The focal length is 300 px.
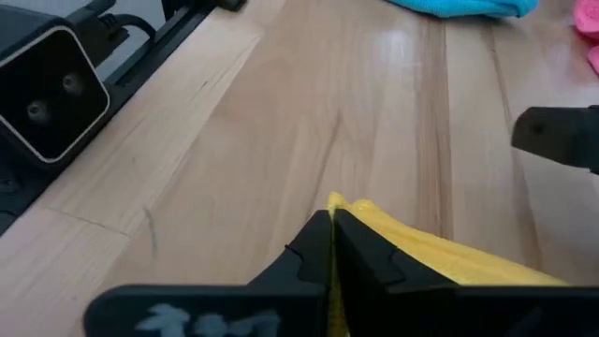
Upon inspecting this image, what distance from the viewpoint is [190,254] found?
125mm

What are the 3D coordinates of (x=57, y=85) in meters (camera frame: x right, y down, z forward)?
(-0.096, -0.033, 0.118)

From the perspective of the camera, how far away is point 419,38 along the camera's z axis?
0.251 meters

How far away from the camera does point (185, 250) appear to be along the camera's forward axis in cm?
12.5

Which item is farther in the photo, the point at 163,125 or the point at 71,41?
the point at 163,125

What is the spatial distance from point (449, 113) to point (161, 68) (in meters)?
0.186

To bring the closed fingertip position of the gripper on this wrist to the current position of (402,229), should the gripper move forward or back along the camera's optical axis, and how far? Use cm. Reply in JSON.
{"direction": "forward", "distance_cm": 3.5}

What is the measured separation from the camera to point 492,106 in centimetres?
21.6

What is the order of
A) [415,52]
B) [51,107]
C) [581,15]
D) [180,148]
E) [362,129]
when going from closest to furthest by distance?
[51,107]
[180,148]
[362,129]
[415,52]
[581,15]

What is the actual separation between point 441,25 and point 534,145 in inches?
7.35

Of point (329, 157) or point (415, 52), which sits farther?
point (415, 52)

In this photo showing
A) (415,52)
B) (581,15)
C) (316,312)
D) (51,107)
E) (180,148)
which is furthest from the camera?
(581,15)

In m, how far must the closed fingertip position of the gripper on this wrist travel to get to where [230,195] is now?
0.056

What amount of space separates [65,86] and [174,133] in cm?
4.9

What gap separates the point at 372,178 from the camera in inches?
6.39

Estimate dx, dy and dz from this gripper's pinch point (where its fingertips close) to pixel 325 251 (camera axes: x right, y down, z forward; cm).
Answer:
(-0.5, 0.1, -3.6)

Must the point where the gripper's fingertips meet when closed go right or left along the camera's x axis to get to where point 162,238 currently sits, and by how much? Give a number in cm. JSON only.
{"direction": "left", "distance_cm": 6.9}

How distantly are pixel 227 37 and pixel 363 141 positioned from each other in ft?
0.393

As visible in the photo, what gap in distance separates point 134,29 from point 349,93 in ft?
0.466

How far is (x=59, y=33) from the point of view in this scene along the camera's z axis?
0.375 ft

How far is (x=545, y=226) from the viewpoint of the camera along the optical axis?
0.163m

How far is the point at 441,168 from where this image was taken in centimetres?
17.4

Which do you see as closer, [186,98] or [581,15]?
[186,98]

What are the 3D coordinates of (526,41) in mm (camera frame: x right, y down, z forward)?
(209, -119, 280)

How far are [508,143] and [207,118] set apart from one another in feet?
0.619

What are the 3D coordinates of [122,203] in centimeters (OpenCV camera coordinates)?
(-7.8, 1.5, 13.2)

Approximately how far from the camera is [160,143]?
0.152m
